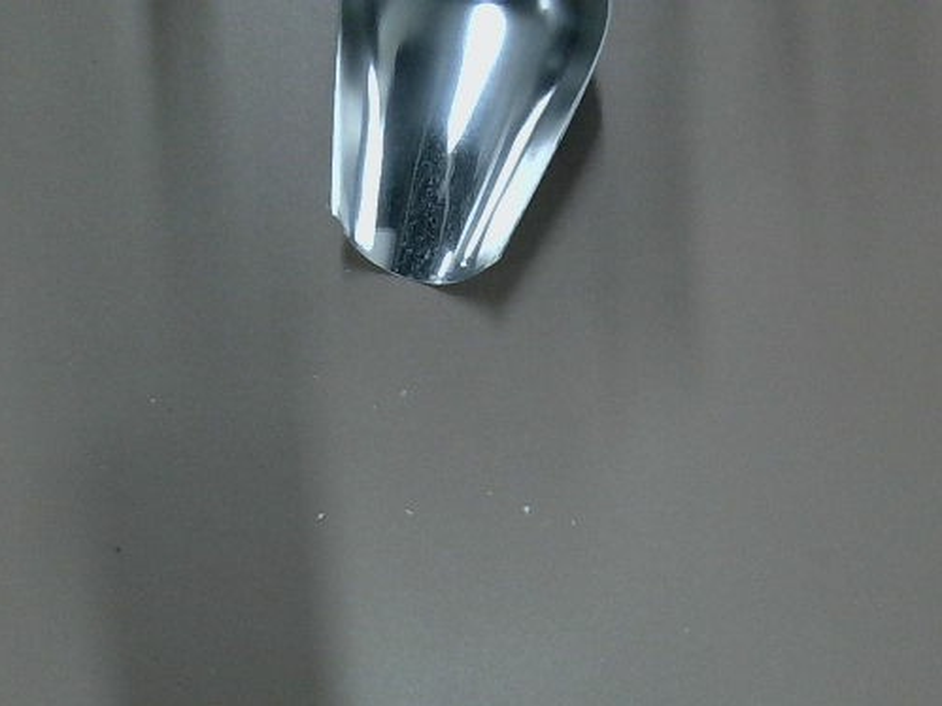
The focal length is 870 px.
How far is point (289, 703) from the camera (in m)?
0.355
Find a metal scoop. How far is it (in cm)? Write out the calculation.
Location: (457, 93)
Opposite edges: (335, 135), (558, 143)
Size in pixels = sqrt((558 - 335)**2 + (143 - 135)**2) = 223 px
Actual size ~ 8.2 cm
Depth = focal length * actual size / size in pixels = 870 * 8.2 / 223 = 32.0 cm
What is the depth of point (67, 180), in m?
0.350
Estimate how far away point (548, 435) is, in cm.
35.3
